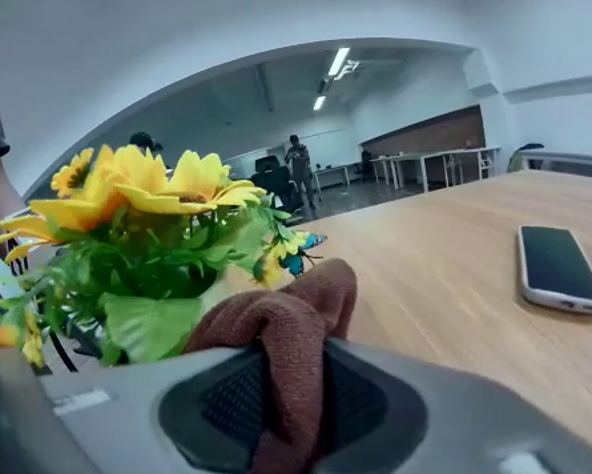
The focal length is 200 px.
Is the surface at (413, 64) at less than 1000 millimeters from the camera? Nope.
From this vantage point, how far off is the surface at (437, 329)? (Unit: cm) That's 13.0 centimeters.
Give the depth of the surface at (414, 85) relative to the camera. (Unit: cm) Roughly 313.1 centimeters.
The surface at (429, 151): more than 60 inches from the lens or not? Yep.
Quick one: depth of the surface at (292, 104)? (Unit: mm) About 4999 millimeters from the camera.
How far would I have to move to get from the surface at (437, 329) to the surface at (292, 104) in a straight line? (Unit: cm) Just about 617.3 centimeters.
